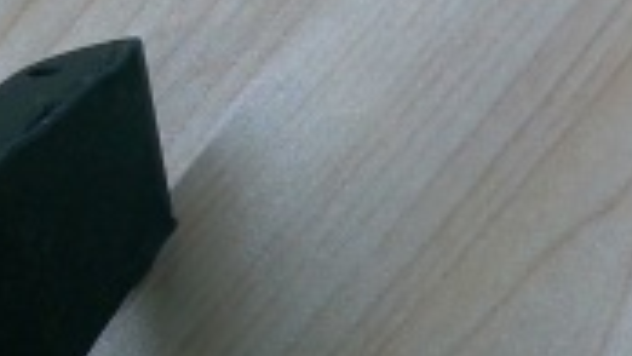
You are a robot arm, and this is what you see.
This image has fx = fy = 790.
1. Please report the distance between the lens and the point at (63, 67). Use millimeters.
Depth: 79 mm.
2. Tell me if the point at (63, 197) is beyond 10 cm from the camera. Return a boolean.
false
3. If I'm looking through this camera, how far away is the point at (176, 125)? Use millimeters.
Maybe 106 mm.
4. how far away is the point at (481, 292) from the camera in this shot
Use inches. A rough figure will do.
The point at (481, 292) sits about 4 in away.
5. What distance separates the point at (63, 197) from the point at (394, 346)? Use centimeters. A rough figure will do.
About 4 cm, straight-line.
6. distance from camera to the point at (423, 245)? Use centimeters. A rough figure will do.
It's 10 cm away.
